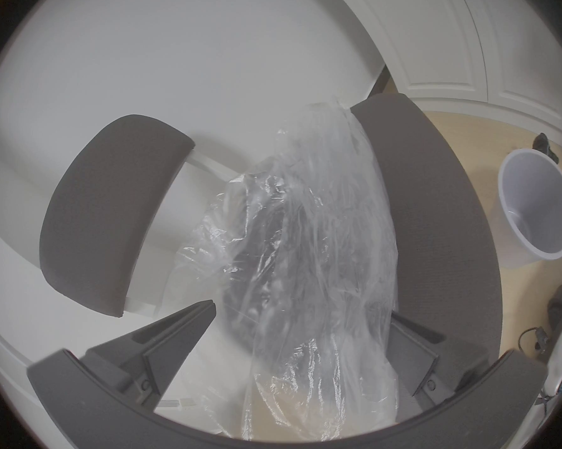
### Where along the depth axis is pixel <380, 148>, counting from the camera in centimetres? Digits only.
15.8

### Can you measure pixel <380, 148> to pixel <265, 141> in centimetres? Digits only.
45.6

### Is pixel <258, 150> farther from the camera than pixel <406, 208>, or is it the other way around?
pixel <258, 150>

